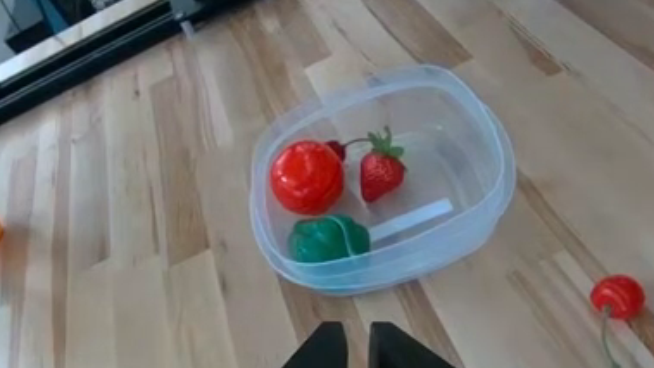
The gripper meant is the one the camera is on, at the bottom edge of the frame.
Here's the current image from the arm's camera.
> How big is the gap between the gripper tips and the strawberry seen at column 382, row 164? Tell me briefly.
About 29.9 centimeters straight-line.
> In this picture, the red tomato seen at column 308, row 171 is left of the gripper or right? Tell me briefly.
I'd say left.
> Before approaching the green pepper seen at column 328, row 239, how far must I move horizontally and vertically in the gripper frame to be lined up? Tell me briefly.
It's 0.2 centimeters left and 5.8 centimeters down.
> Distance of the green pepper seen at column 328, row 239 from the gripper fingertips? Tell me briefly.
Looks like 24.9 centimeters.
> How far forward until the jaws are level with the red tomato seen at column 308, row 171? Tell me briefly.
I'd say 29.6 centimeters.
